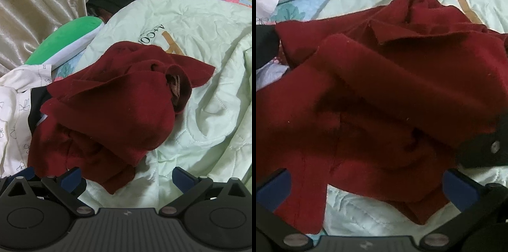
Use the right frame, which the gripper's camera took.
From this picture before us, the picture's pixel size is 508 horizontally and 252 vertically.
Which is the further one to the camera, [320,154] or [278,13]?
[278,13]

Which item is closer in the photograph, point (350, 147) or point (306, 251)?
point (306, 251)

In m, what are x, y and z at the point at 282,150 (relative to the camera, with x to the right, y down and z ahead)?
(-0.082, 0.021, 0.186)

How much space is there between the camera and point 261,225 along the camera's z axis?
2.57 inches

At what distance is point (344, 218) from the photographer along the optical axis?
0.195 metres

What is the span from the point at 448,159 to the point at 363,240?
5.48 inches

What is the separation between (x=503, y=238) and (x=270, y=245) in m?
0.070

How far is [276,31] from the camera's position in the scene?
0.228 meters

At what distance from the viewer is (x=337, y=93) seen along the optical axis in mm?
197

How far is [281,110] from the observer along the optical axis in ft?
0.616

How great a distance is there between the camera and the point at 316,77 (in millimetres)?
197

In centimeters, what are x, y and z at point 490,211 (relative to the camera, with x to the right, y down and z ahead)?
(4.0, 3.1, 7.7)

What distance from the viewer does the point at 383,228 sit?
0.638ft

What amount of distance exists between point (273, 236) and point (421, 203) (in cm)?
14.6

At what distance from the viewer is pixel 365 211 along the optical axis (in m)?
0.198

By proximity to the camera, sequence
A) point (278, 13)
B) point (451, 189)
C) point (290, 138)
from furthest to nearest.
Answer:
point (278, 13) > point (290, 138) > point (451, 189)

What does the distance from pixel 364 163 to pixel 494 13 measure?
0.321 m

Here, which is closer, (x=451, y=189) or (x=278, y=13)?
(x=451, y=189)

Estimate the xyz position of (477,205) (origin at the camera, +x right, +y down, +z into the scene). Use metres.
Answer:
(0.036, 0.030, 0.082)

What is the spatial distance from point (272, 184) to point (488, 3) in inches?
15.93

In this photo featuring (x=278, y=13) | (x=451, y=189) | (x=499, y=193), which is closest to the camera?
(x=499, y=193)

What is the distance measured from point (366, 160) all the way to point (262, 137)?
90 mm

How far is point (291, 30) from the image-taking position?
22.8cm
